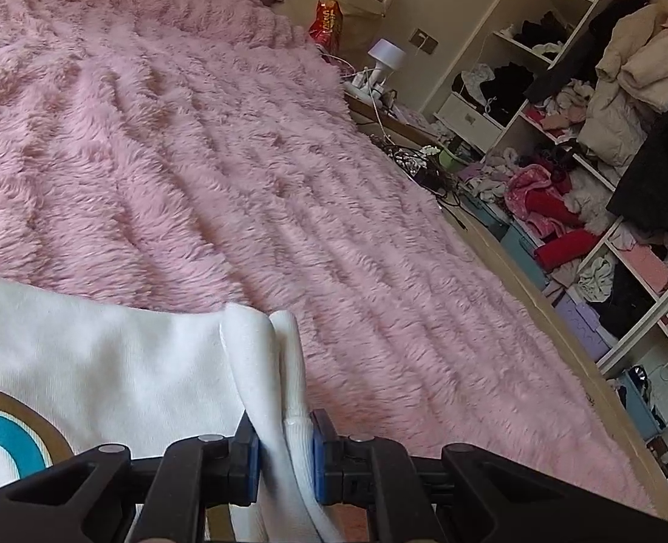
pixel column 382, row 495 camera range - 7.5 cm
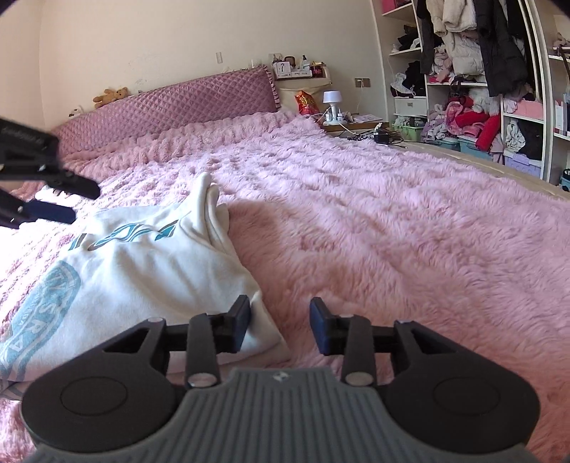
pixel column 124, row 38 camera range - 145.0 cm
